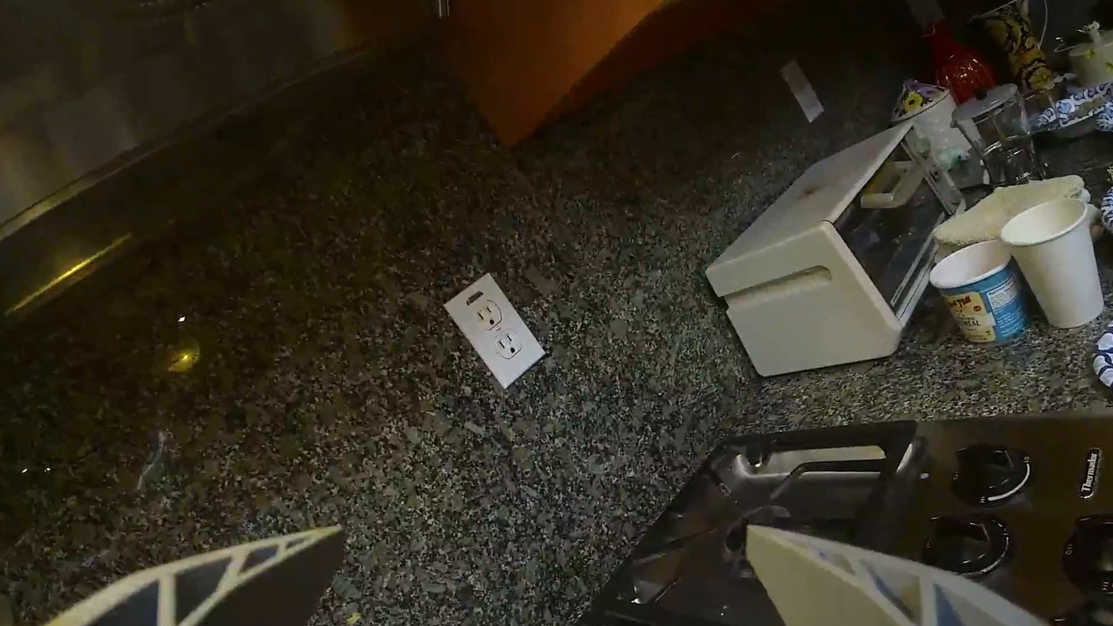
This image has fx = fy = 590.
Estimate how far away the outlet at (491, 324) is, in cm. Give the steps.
Actual size ≈ 11.1 cm
Edges: (465, 289), (524, 370)
Size in pixels = √((524 − 465)² + (370 − 289)²) = 100 px
Distance = focal length × actual size / size in pixels = 590 × 11.1 / 100 = 65.5 cm
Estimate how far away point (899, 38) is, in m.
1.315
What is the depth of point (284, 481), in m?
0.520
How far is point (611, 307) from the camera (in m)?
0.736
